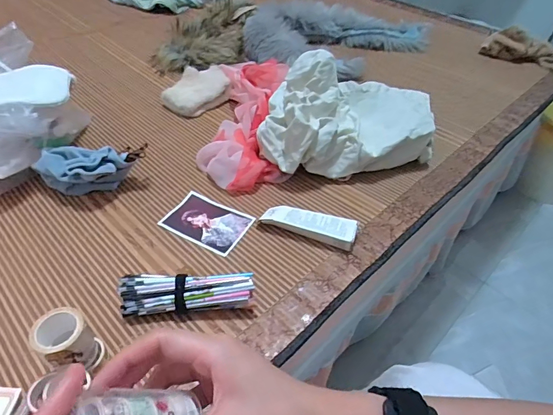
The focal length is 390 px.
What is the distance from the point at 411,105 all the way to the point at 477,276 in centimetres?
65.9

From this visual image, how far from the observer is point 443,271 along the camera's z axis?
106.3 cm

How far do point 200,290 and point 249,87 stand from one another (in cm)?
43.2

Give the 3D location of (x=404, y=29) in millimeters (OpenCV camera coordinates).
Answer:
(349, -483, 1059)

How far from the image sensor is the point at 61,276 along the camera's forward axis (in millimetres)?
447

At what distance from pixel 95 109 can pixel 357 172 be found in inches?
19.07

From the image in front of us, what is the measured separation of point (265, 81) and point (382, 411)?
629 millimetres

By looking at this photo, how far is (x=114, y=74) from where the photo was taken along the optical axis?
82.5 cm

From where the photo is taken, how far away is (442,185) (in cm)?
59.9

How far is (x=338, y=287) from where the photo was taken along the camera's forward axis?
1.447 ft

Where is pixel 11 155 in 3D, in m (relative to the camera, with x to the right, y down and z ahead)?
(-0.355, -0.070, 0.520)

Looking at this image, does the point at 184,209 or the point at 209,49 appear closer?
the point at 184,209

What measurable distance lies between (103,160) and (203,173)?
5.55 inches

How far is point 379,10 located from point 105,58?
2.971ft

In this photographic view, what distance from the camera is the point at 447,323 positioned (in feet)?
3.29

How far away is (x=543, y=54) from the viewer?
1.10 metres

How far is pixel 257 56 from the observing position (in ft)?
2.80

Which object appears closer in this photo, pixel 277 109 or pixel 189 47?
pixel 277 109

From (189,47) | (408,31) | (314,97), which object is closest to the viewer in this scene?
(314,97)

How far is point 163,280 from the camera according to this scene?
402 mm

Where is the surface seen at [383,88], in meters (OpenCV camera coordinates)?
(0.196, -0.216, 0.710)

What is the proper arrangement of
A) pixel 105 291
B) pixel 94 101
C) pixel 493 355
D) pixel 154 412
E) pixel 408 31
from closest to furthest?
pixel 154 412, pixel 105 291, pixel 94 101, pixel 493 355, pixel 408 31

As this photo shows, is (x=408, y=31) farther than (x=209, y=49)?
Yes
